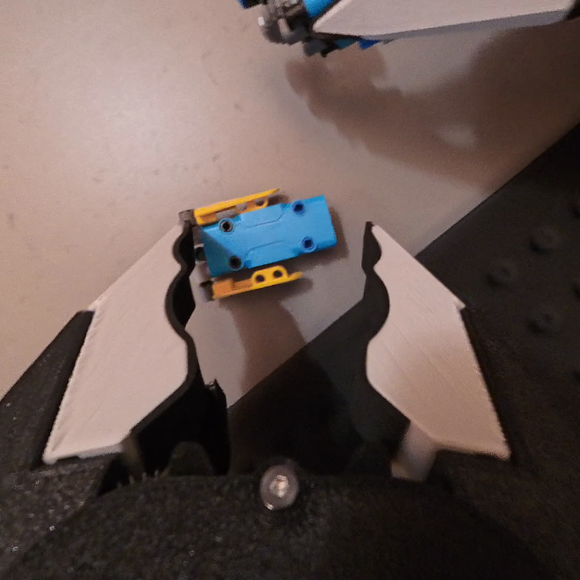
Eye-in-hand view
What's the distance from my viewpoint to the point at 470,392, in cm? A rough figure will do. 7 centimeters
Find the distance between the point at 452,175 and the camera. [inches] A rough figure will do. 6 inches
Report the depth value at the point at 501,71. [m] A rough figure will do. 0.16 meters
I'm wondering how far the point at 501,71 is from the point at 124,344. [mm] 191 millimeters
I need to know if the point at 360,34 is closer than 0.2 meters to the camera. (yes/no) yes
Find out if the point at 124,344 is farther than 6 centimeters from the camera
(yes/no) yes
